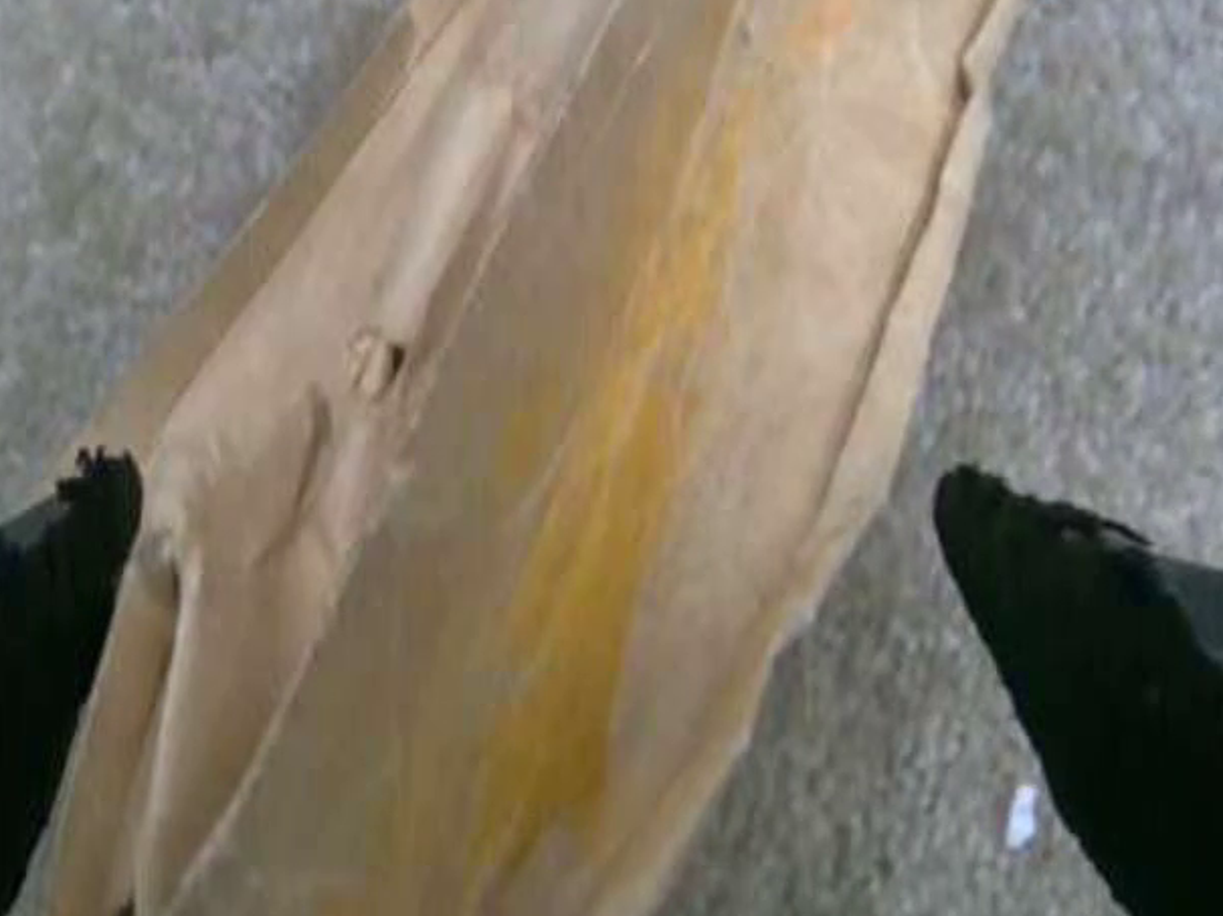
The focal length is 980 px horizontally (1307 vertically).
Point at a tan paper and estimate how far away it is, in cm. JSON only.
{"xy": [512, 435], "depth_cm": 10.5}
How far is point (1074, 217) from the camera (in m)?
0.168
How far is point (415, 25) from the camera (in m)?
0.150
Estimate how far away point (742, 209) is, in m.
0.128
